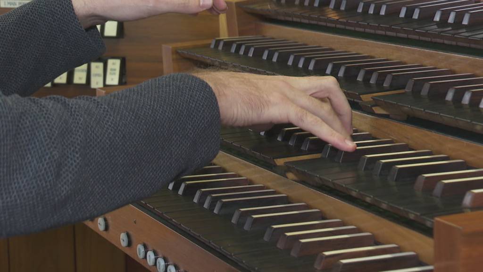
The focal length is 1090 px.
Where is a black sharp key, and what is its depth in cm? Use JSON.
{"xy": [375, 157], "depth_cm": 111.4}
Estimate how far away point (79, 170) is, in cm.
92.2
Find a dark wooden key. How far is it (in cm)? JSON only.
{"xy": [353, 253], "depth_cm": 101.9}
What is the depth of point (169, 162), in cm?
97.5
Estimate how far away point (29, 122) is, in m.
0.912
